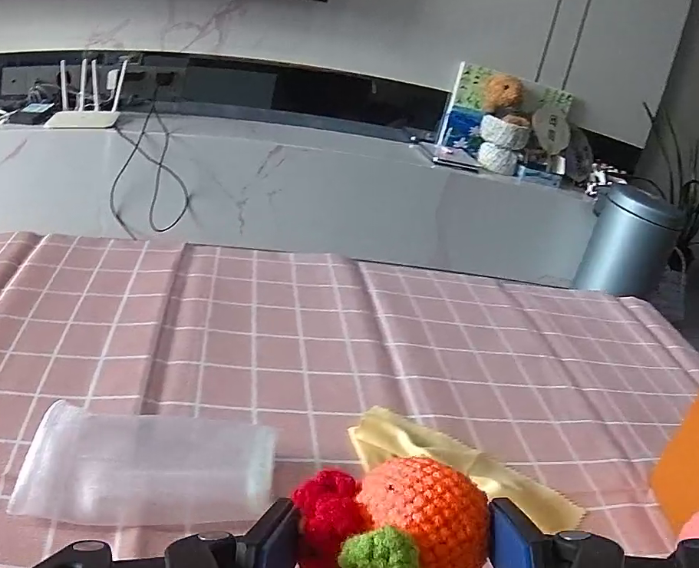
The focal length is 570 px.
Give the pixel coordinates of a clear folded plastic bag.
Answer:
[144,470]

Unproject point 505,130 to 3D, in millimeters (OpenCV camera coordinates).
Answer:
(442, -458, 1597)

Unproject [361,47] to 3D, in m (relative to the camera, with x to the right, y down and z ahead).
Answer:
(0.022, -0.698, 1.591)

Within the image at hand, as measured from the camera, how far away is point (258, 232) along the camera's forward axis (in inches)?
60.70

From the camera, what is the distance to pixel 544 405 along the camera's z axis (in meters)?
0.44

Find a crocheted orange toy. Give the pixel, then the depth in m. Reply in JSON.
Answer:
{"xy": [424, 524], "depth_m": 0.121}

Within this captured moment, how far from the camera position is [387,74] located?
1638 millimetres

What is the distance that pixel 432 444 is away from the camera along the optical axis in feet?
1.21

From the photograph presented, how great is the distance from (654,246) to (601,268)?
0.17 metres

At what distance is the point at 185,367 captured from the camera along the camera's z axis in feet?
1.31

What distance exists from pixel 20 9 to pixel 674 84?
84.46 inches

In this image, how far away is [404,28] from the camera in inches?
62.01

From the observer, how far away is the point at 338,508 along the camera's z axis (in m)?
0.13

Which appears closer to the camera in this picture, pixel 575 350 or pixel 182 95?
pixel 575 350

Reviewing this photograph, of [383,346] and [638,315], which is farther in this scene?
[638,315]

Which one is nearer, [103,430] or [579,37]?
[103,430]

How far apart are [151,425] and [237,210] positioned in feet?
4.06

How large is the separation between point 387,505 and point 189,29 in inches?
65.03

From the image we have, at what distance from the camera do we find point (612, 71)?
5.535ft

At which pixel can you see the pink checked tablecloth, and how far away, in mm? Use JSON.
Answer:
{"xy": [167, 340], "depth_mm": 428}
